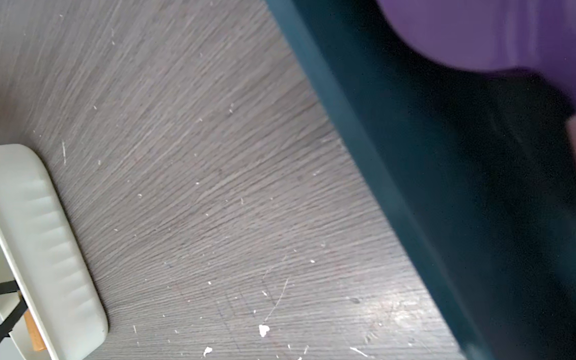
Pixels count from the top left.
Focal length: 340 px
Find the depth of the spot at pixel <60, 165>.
about 31.8 cm
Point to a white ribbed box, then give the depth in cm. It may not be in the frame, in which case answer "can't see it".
<43, 239>, 30.2 cm
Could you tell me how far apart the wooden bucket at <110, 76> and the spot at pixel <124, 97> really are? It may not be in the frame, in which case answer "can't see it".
can't see it
